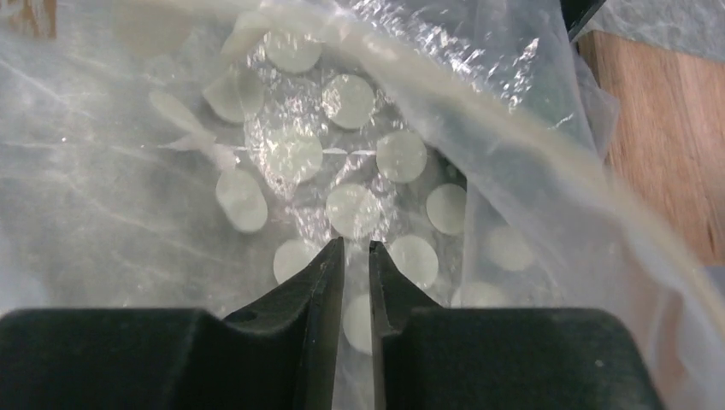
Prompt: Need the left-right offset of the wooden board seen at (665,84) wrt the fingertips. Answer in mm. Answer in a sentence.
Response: The TCP must translate sideways to align with the wooden board seen at (665,84), by 234 mm to the right.

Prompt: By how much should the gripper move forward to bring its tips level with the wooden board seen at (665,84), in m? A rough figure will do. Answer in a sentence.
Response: The along-axis distance from the fingertips to the wooden board seen at (665,84) works out to 0.17 m.

